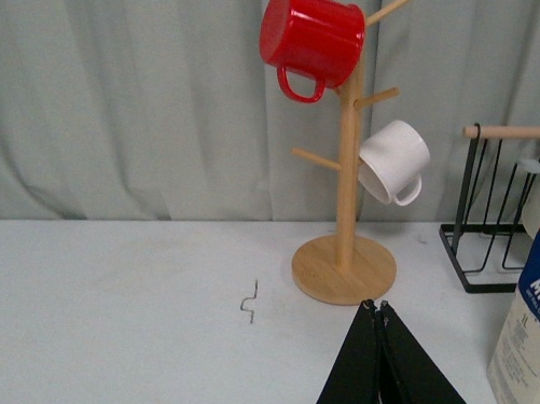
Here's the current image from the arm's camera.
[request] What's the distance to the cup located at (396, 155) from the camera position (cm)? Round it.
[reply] Its depth is about 45 cm.
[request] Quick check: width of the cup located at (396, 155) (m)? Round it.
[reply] I'd put it at 0.08 m.
